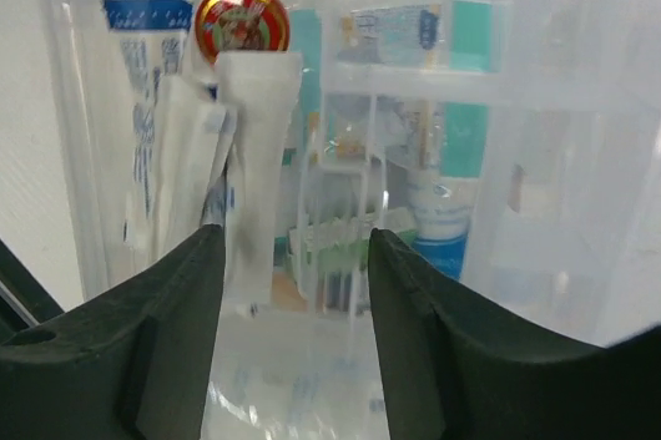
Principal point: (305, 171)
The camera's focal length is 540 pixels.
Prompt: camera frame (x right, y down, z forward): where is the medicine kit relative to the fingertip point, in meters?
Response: (0.036, -0.081, 0.131)

